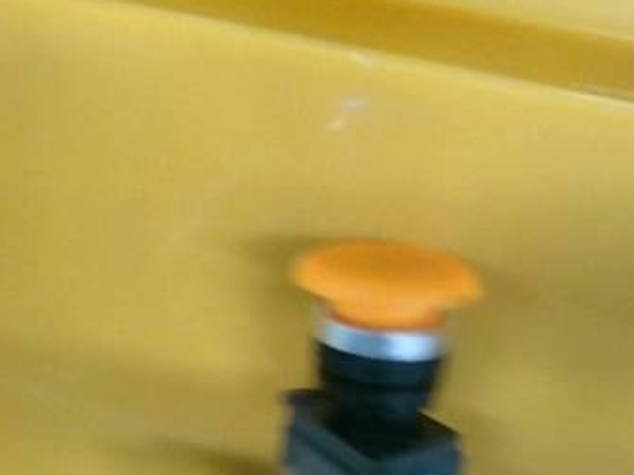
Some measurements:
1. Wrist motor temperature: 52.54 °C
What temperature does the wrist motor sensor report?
The wrist motor sensor reports 52.54 °C.
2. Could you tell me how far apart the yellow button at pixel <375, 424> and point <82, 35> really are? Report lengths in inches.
~5 inches.
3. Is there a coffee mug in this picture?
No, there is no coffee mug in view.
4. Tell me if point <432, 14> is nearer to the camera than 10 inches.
Yes.
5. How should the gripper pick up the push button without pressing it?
Grip it gently from the sides of its black body and avoid pushing down on the cap.
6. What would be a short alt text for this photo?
Blurry orange mushroom-head button against yellow
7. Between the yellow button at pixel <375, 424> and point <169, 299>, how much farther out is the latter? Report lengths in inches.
~1 inch.
